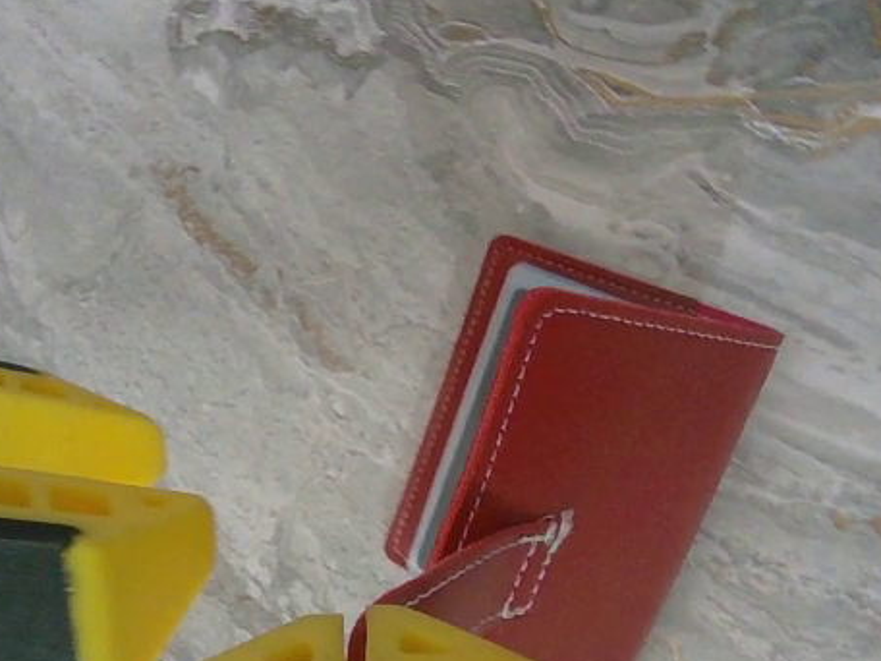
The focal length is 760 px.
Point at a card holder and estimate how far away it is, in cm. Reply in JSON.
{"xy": [597, 397], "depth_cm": 13.1}
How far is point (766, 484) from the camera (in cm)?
17.8
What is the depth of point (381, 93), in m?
0.240
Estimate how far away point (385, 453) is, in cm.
23.9
